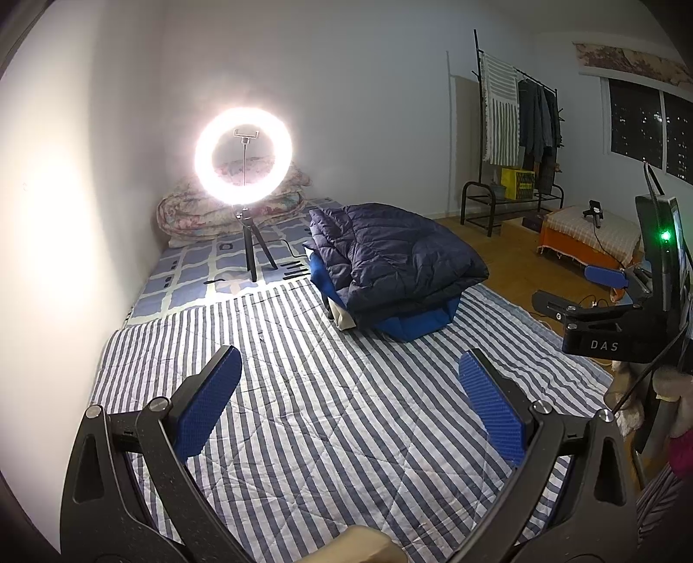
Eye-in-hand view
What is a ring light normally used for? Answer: A ring light is normally used to provide even illumination for photography or video recording.
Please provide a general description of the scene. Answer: The photo shows a bedroom with a large bed covered in striped and patterned bedding, on which a dark quilted item rests on blue fabric. A lit ring light on a tripod stands towards the back, near a rolled floral quilt. On the right are a clothes rack, a dark window and part of a device, while gripper jaws with blue pads extend into the foreground.
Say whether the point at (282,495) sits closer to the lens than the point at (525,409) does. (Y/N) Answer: N.
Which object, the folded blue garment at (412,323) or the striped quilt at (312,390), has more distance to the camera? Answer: The folded blue garment.
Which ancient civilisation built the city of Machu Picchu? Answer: The Inca civilisation.
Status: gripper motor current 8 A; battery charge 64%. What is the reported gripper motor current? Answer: 8 A
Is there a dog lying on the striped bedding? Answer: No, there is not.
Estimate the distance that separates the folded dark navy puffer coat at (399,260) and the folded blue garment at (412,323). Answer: 12.1cm.
